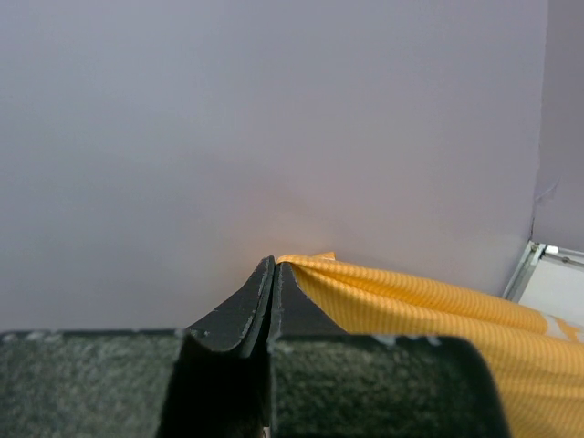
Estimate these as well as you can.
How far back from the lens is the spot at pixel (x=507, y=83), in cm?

39.2

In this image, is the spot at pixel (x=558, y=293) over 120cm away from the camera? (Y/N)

N

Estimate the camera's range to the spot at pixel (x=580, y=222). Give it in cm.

60.1

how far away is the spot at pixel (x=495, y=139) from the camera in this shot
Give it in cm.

41.1

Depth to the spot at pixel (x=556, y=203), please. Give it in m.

0.602

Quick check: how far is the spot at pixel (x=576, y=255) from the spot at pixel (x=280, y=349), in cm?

82.3

